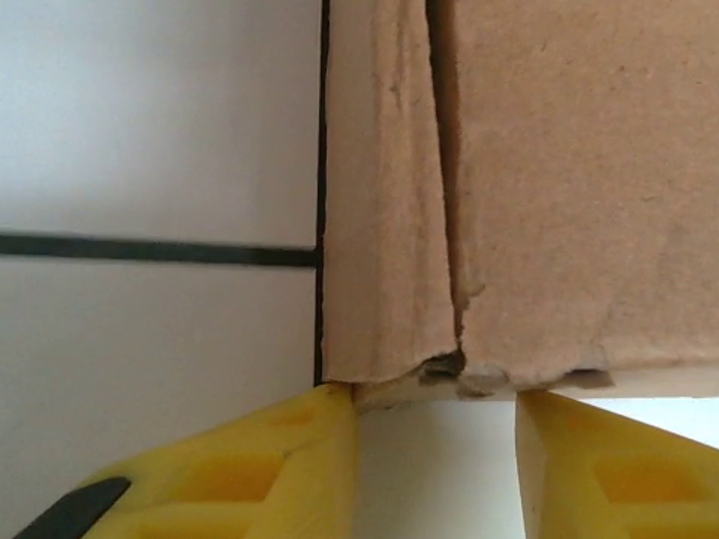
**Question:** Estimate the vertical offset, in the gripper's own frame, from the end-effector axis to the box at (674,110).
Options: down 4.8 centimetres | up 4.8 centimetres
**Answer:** up 4.8 centimetres

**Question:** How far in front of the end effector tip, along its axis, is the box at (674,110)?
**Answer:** 0.8 centimetres

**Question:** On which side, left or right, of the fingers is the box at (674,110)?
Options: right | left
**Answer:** right

